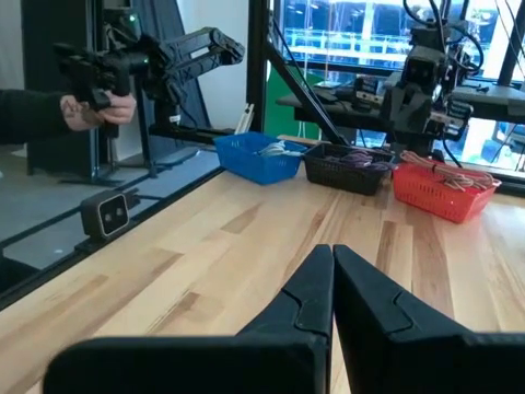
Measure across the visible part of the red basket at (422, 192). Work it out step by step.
Physical size ≈ 14.7 cm
Edge pixels: (394, 185), (485, 204)
Size in pixels = √((485 − 394)² + (204 − 185)²) = 93 px
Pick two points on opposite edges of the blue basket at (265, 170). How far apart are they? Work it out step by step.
Physical size ≈ 16.8 cm
Edge pixels: (215, 145), (298, 170)
Size in pixels = √((298 − 215)² + (170 − 145)²) = 87 px
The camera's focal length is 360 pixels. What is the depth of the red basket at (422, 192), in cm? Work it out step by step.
Distance from the camera = focal length × physical size ÷ size in pixels = 360 × 14.7 ÷ 93 = 56.9 cm
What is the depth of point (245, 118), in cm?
77.8
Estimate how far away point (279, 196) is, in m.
0.605
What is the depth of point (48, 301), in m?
0.340
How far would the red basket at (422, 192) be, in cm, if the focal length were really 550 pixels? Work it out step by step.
Distance from the camera = focal length × physical size ÷ size in pixels = 550 × 14.7 ÷ 93 = 86.9 cm
